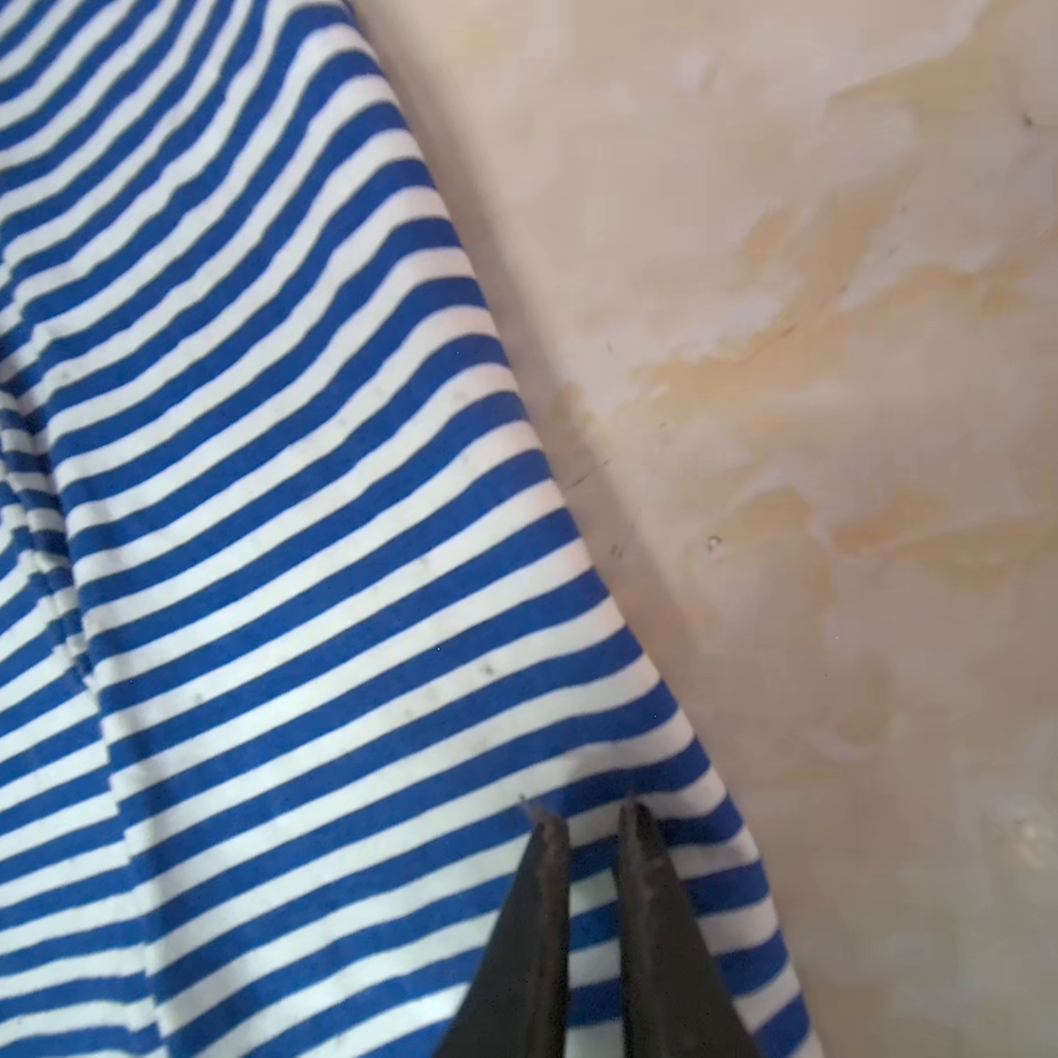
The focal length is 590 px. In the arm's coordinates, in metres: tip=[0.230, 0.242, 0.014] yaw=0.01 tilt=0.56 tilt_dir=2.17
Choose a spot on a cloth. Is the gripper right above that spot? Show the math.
Cloth: pixel (211, 641)
Going straight down, the gripper lands at: (586, 846)
Error right in the image ≈ -0.070 m
Error up in the image ≈ 0.028 m
Image right, in the arm's axes = (cos(yaw), sin(yaw)) = (cos(0.01), sin(0.01)) = (1.000, 0.010)
Image up, in the arm's axes = (-sin(yaw), cos(yaw)) = (-0.010, 1.000)
Move = error right × image right + error up × image up = -0.070 × (1.000, 0.010) + 0.028 × (-0.010, 1.000) = (-0.070, 0.027) m
Target = tip + move = (0.230, 0.242) + (-0.070, 0.027) = (0.160, 0.269) m
Distance to move = √((-0.070)² + 0.027²) = 0.075 m
Lined up (within 0.02 m)? 0.075 ≥ 0.02, so no
